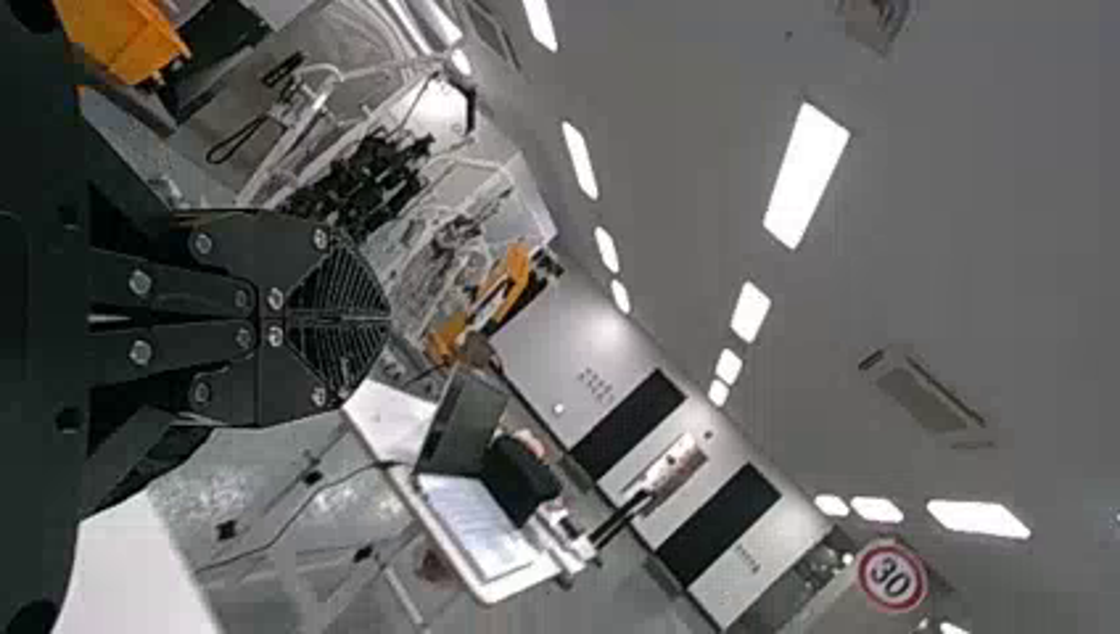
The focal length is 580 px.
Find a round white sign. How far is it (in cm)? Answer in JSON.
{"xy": [891, 571], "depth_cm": 408.7}
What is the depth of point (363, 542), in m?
2.328
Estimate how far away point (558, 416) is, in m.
8.992
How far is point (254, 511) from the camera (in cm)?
118.0
